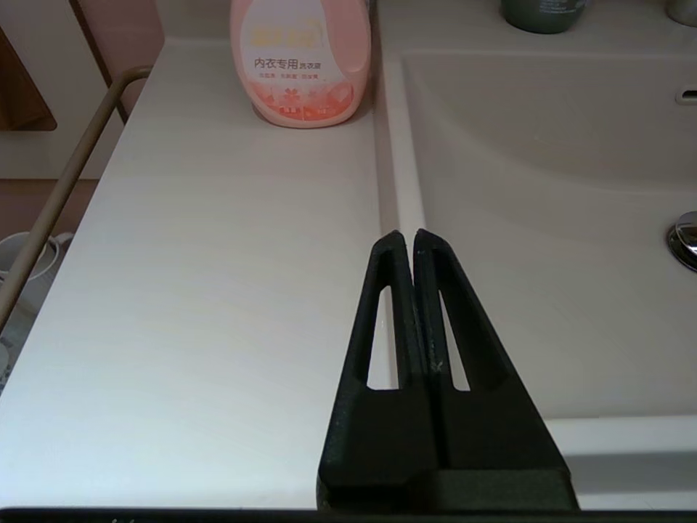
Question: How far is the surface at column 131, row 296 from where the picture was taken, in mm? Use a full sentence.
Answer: Relative to the camera, the surface at column 131, row 296 sits at a depth of 346 millimeters.

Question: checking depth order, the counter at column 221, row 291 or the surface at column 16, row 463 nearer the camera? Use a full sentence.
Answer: Between the surface at column 16, row 463 and the counter at column 221, row 291, the nearer to the camera turns out to be the surface at column 16, row 463.

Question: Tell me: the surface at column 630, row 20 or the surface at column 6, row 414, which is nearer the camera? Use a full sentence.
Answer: Of the surface at column 630, row 20 and the surface at column 6, row 414, the shallower in depth is the surface at column 6, row 414.

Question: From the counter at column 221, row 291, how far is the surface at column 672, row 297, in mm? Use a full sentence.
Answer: From the counter at column 221, row 291 to the surface at column 672, row 297 it is 372 millimeters.

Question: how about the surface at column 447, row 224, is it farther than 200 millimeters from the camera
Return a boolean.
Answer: True

